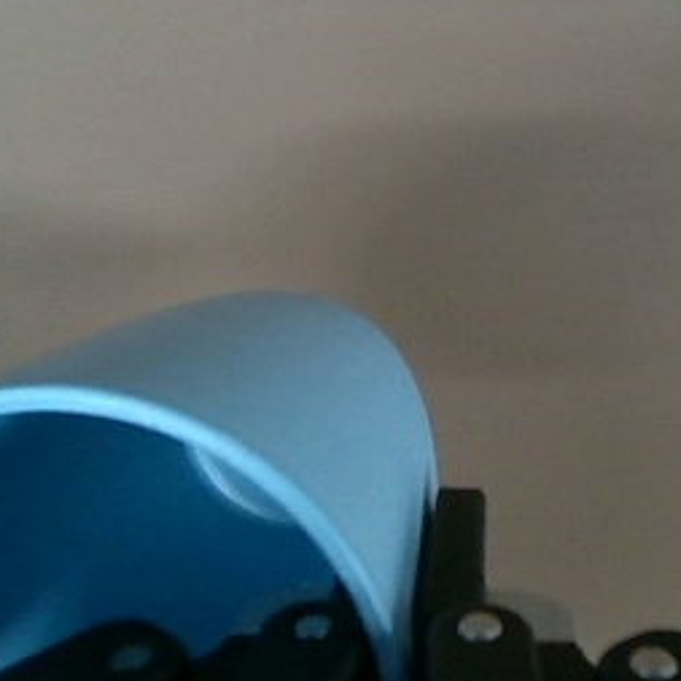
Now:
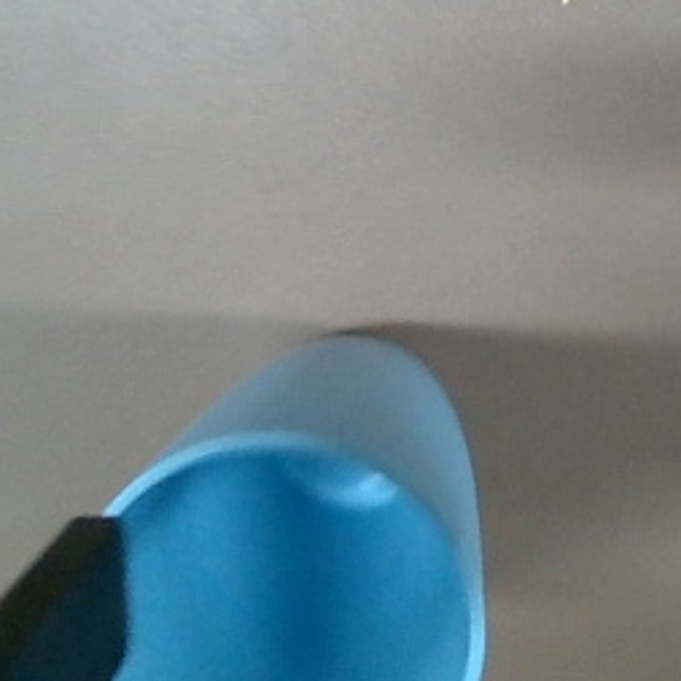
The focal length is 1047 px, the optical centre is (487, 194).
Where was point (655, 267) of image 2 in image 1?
[222, 186]
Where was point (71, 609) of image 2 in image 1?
on the gripper
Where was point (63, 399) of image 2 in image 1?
out of view
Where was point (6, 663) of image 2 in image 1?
on the gripper
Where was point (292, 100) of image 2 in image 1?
out of view
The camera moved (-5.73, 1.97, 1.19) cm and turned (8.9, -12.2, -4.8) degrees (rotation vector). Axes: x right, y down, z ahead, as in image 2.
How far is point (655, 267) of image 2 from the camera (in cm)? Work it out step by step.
Same point in image 1: (222, 186)
Lens distortion: small
Without the rotation = (222, 186) rotated by (-8.9, 12.2, 4.8) degrees = (444, 335)
Disparity in x = 444 - 655 = -211 px
Pixels from centre = 444 - 487 = -43 px
Depth = (focal length * move right - pixels from centre * move ahead) / disparity = (1047 * (-5.73) - (-43) * 1.19) / (-211) = (-5999.31 - (-51.17)) / (-211) = -5948.14 / (-211) = 28.2 cm
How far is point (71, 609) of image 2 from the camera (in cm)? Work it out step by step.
Same point in image 1: it moves with the camera, so can't triangulate
Depth: about 13.4 cm
